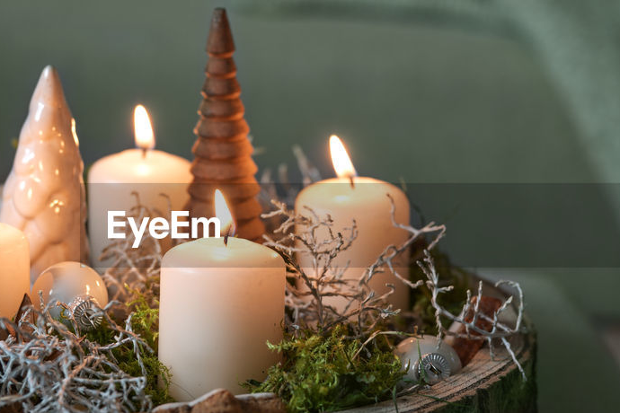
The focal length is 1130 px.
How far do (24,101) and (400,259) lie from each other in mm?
850

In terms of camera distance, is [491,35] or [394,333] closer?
[394,333]

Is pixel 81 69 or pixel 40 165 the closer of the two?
pixel 40 165

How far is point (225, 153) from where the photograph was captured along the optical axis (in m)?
0.78

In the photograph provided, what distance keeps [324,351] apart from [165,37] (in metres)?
0.88

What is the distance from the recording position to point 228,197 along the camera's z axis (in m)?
0.78

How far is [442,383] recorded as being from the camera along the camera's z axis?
68cm

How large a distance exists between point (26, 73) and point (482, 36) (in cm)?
62

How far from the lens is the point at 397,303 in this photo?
2.66 feet

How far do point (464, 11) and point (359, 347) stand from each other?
955 millimetres

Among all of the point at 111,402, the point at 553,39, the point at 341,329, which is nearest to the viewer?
the point at 111,402

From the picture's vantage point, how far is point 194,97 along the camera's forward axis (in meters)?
1.49

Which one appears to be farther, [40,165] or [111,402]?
[40,165]

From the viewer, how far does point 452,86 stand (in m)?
1.51

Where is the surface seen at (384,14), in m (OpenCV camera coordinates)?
(0.10, -0.27, 1.58)

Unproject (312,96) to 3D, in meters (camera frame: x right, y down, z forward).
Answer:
(0.00, -0.15, 1.50)

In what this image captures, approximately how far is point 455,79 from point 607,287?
1.20 ft

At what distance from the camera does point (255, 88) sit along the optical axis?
149cm

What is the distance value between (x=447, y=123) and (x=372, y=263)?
770 mm

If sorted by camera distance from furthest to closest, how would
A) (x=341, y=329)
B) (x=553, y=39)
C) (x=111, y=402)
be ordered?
(x=553, y=39) > (x=341, y=329) > (x=111, y=402)

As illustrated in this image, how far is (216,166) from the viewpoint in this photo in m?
0.78

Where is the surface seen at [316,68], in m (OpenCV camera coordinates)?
(0.01, -0.18, 1.49)

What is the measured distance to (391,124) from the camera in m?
1.52
